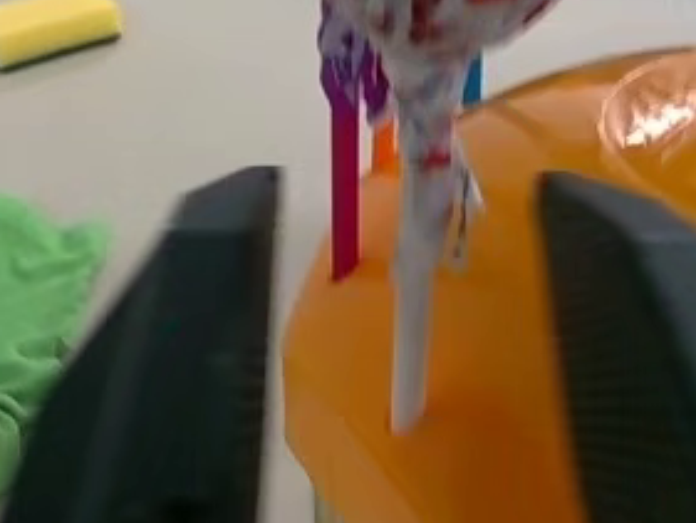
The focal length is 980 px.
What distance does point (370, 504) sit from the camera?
120 millimetres

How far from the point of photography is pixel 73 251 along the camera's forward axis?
47.1 centimetres

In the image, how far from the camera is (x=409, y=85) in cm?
10.2

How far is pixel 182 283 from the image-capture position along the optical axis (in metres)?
0.075

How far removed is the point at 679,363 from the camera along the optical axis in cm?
6.8

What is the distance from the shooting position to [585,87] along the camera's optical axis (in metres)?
0.152

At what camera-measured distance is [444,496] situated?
0.363 ft

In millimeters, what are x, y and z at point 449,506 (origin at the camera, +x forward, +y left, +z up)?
(110, -11, -26)

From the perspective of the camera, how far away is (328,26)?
4.77 inches

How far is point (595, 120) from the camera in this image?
14.3cm
